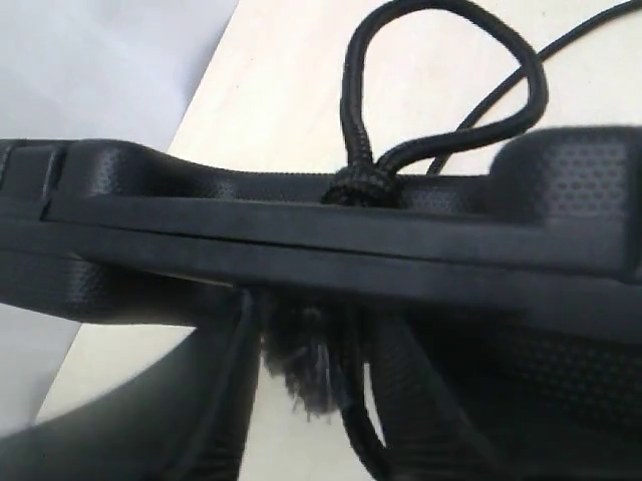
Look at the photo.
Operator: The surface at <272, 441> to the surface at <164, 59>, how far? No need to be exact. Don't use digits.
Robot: thirty-seven centimetres
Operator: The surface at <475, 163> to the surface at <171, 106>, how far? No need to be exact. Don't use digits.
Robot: thirty-three centimetres
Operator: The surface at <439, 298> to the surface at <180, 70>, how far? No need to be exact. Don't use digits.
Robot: forty-nine centimetres
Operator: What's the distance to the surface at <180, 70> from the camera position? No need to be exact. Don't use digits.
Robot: fifty-two centimetres
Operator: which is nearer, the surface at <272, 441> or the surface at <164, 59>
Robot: the surface at <272, 441>
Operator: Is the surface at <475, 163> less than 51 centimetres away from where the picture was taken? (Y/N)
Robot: Y
